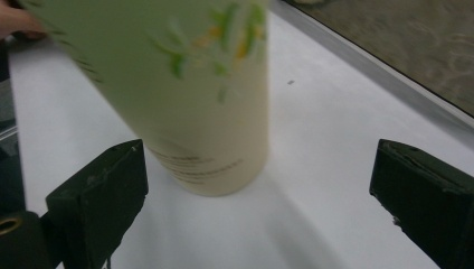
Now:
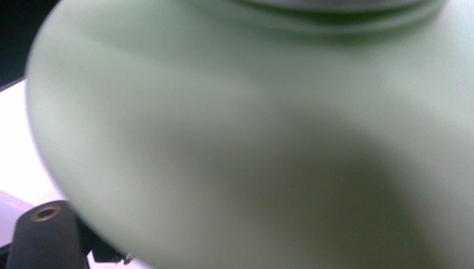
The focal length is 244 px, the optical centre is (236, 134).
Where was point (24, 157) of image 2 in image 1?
out of view
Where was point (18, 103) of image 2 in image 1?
out of view
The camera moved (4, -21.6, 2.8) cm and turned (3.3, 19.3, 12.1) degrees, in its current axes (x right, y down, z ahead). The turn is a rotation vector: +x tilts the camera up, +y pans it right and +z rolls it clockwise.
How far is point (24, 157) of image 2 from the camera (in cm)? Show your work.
In image 1: out of view, so can't triangulate
Estimated depth: about 29.0 cm
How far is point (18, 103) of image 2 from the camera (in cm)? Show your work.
In image 1: out of view, so can't triangulate
Estimated depth: about 33.7 cm
